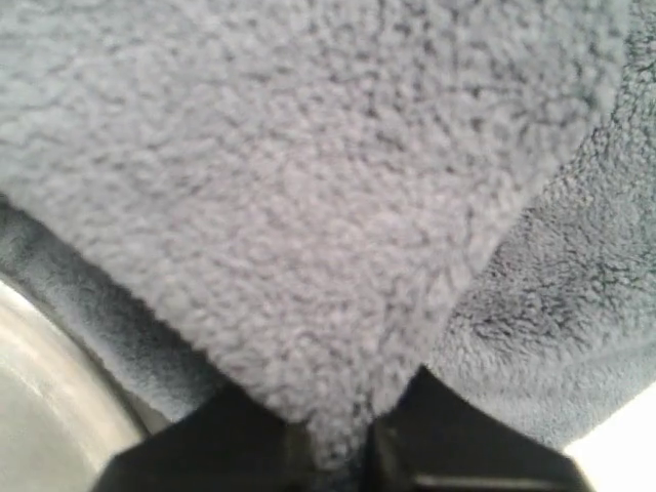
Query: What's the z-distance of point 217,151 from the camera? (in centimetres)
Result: 6.3
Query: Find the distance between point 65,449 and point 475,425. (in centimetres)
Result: 12.0
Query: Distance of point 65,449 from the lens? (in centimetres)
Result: 13.7
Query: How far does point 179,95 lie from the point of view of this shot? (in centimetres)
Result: 6.2
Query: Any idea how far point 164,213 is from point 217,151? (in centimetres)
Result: 1.0
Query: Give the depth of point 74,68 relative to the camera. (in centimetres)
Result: 6.1
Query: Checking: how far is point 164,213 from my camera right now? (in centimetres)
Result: 6.4
